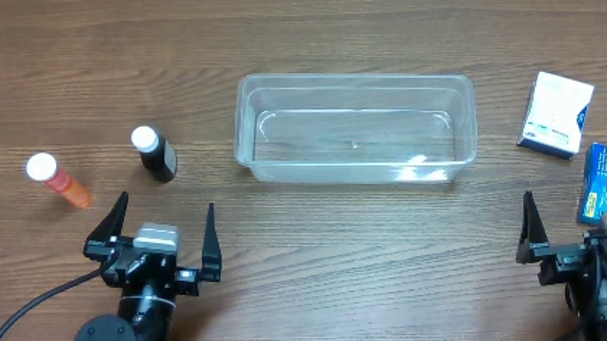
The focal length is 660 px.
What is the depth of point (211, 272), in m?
0.724
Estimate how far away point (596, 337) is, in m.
0.665
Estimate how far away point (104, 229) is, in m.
0.702
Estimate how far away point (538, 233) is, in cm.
70.3
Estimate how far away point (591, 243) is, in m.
0.691
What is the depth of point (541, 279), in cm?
73.0
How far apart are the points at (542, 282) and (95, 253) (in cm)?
48.4
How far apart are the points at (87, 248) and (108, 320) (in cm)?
11.5
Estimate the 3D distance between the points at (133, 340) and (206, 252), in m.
0.138
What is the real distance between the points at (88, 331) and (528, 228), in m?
0.453
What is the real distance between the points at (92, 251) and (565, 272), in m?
0.497
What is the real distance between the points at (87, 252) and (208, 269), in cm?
12.7
